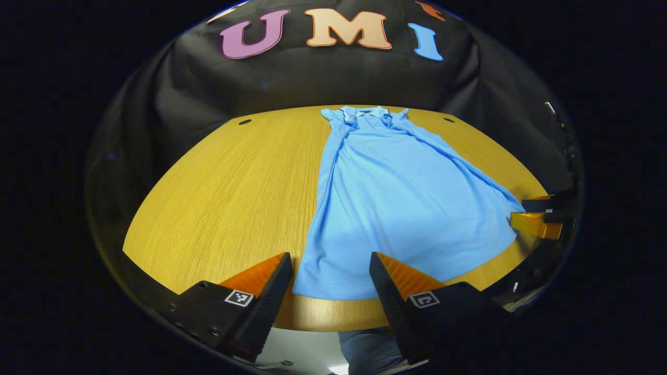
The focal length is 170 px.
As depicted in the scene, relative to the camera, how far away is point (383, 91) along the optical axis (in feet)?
1.828

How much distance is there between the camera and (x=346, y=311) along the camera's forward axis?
0.111m

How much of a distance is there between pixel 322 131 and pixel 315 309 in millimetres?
393

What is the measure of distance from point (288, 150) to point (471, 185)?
35.1 cm

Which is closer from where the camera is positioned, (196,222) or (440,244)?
(440,244)

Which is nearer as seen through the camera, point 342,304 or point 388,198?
point 342,304

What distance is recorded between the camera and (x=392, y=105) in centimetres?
61.2

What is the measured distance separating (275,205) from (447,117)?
2.586ft

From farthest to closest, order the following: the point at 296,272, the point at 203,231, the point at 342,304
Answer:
the point at 203,231
the point at 296,272
the point at 342,304

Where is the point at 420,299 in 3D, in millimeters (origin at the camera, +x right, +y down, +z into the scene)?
(47, 66, 62)

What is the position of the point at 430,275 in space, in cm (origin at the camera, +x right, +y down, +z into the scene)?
(9.7, 9.5, 12.6)

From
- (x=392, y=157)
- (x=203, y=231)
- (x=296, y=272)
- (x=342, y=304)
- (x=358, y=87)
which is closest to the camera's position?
(x=342, y=304)

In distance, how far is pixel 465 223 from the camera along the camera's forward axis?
161 mm

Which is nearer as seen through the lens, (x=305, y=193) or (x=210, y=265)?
(x=210, y=265)

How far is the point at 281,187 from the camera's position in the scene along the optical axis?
0.232 meters

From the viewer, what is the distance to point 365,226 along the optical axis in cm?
17.6

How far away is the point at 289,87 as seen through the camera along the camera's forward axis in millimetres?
523

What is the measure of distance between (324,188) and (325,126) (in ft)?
0.866

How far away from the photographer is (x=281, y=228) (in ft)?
0.591

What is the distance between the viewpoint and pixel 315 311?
111mm

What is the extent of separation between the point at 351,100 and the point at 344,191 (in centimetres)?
57.3

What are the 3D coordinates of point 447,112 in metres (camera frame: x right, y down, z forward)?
(0.601, -0.474, 0.629)

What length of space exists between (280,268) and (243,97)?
0.735m
